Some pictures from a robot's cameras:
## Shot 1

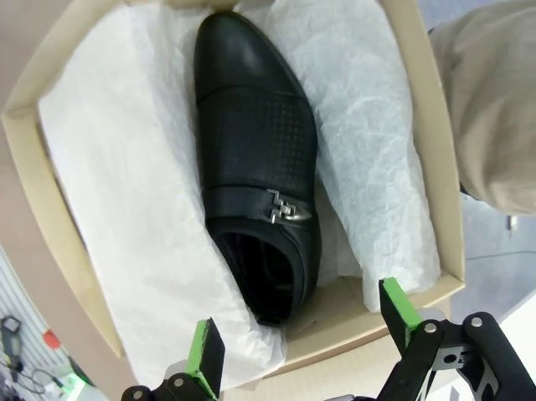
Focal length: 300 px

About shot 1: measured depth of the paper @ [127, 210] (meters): 0.24
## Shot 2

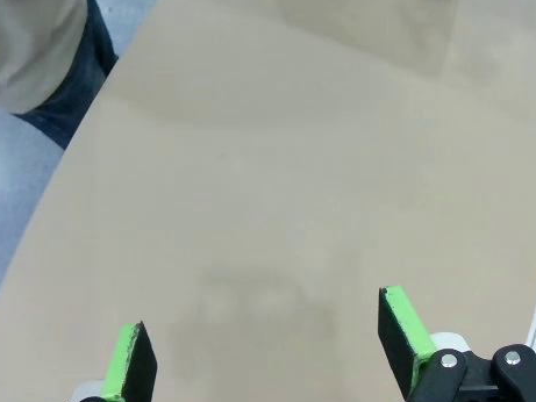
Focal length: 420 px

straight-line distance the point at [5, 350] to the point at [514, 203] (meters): 0.64
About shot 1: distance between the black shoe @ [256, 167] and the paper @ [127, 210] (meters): 0.12
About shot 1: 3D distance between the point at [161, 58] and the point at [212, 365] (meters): 0.18
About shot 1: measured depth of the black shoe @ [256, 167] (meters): 0.21
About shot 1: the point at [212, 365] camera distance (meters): 0.10
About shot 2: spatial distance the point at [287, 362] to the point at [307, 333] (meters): 0.04
